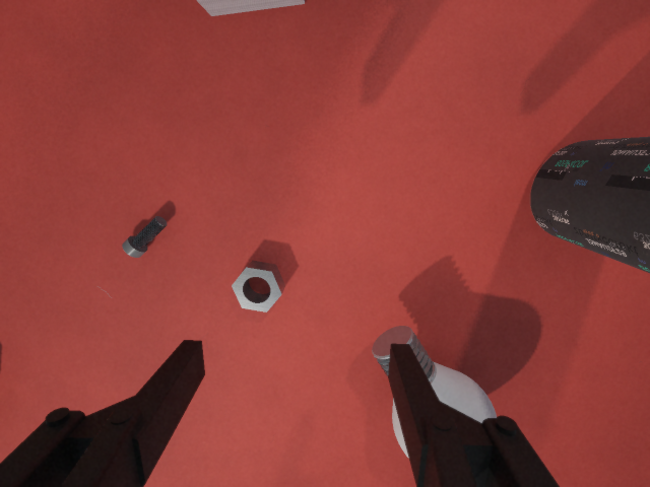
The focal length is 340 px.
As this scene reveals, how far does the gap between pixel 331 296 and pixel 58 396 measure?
20.8cm

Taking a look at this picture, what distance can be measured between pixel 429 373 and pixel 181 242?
15.9 centimetres

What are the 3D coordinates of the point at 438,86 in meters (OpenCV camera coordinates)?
(0.059, -0.082, 0.176)

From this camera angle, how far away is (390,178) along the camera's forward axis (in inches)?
7.46

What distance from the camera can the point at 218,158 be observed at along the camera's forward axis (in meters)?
0.192

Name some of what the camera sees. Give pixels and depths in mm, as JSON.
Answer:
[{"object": "nut", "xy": [255, 297], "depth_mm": 205}, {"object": "bolt", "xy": [144, 237], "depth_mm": 195}]

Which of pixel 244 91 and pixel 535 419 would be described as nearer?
pixel 244 91

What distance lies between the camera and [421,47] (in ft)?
0.565

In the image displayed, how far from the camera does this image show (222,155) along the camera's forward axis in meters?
0.191

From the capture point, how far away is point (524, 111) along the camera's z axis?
17.7 cm

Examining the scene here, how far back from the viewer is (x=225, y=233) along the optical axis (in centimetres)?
20.3

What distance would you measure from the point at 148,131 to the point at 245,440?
0.213 m

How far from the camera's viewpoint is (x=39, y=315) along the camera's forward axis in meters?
0.223

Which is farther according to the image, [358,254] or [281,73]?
[358,254]

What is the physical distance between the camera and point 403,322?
0.693 ft

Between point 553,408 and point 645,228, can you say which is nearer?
point 645,228

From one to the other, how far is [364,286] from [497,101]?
4.86 inches

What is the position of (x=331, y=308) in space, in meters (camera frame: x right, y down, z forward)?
(0.004, 0.041, 0.211)
